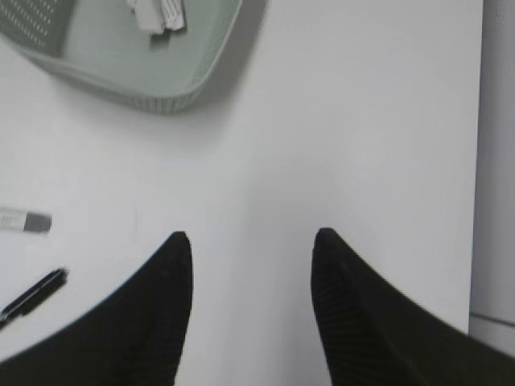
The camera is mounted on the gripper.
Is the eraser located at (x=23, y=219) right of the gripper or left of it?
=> left
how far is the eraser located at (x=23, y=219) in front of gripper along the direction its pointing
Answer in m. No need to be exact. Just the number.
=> 0.17
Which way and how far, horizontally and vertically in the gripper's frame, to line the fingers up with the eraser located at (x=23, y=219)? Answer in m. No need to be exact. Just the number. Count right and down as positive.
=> [-0.17, 0.08]
